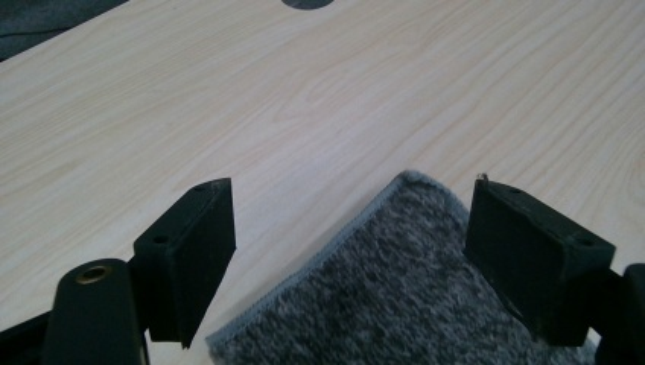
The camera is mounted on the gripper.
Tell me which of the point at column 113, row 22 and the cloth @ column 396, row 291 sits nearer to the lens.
The cloth @ column 396, row 291
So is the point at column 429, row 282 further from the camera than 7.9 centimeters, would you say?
Yes
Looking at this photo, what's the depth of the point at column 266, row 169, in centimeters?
About 19.8 centimeters
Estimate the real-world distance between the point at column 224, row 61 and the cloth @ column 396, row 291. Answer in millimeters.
About 190 millimeters
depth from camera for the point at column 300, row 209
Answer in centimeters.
About 18.6 centimeters
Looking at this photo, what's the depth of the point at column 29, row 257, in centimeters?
About 17.7 centimeters
